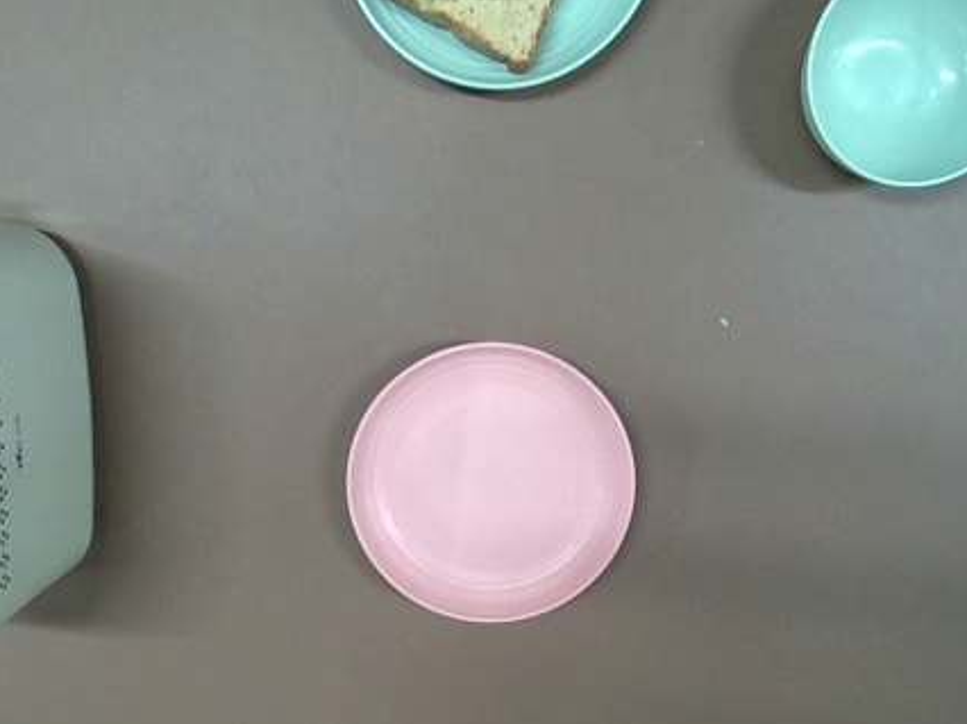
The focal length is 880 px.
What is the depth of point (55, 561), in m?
0.580
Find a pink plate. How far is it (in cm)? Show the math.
Location: (491, 480)
Opposite edges: (346, 483), (636, 483)
Span in the image = 636 - 346 = 290 px
Physical span: about 20.4 cm
Depth = focal length * physical span / span in the image = 880 * 20.4 / 290 = 61.9 cm
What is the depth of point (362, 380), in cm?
61.9
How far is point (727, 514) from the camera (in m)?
0.630
